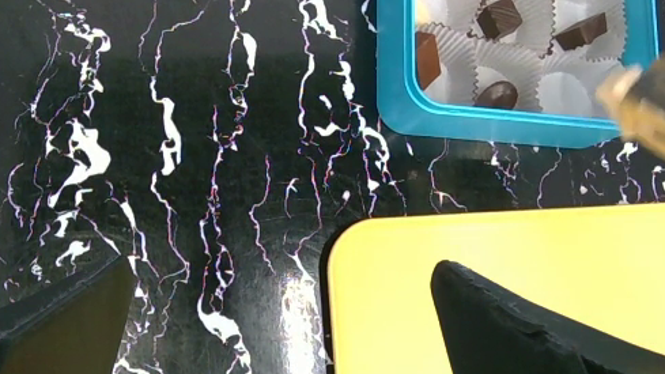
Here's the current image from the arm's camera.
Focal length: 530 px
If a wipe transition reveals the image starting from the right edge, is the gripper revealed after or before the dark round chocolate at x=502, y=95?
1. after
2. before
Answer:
1
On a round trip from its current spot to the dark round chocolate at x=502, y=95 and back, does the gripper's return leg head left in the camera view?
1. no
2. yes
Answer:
2
